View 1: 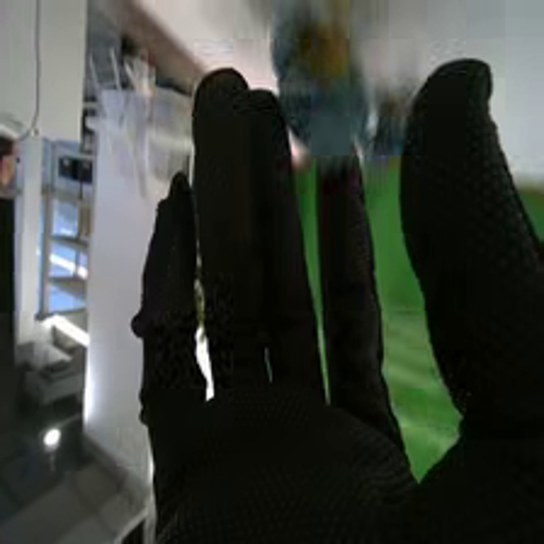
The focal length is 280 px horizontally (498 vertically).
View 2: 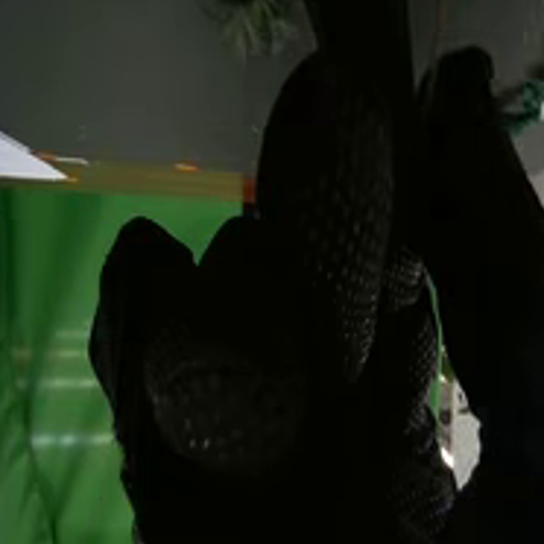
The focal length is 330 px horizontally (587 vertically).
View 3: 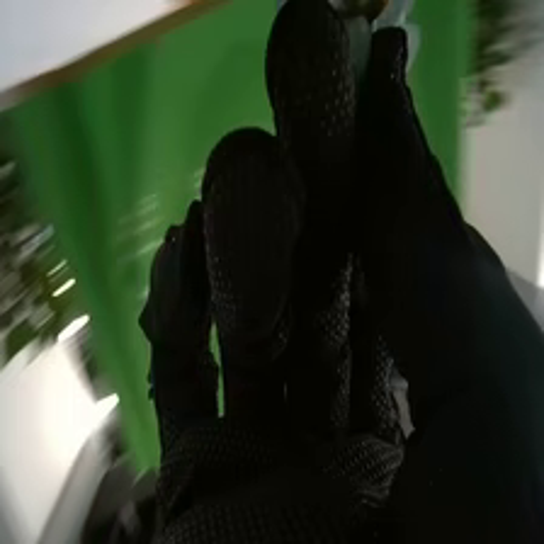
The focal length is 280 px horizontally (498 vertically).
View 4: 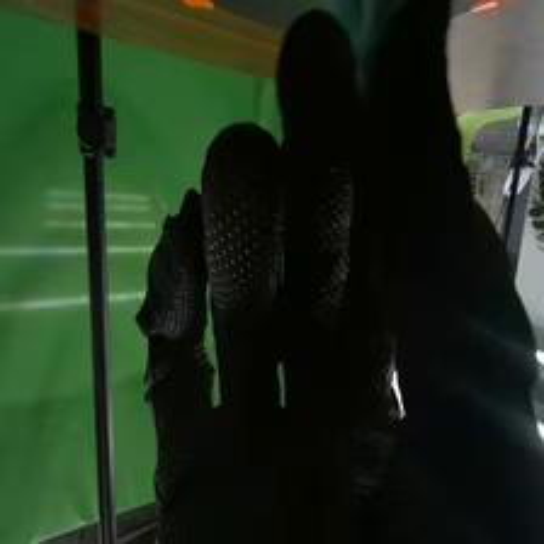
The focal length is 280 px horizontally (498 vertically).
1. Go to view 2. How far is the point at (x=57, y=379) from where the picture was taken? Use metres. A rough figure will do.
1.2 metres.
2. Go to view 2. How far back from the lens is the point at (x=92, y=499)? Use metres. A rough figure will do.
1.2 metres.
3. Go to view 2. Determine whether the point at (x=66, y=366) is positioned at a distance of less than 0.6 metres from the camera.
No.
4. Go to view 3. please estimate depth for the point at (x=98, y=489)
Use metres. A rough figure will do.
2.8 metres.
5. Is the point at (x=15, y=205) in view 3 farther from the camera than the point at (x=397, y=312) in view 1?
Yes.
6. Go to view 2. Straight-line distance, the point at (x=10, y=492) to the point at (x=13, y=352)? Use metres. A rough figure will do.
0.3 metres.
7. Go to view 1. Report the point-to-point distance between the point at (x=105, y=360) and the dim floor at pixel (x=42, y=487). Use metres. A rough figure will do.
0.9 metres.
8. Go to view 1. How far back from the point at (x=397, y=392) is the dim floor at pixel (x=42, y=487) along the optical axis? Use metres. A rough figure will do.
1.8 metres.
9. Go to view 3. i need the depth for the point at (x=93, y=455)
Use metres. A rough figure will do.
2.7 metres.
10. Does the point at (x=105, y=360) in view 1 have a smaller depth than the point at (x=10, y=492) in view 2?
No.
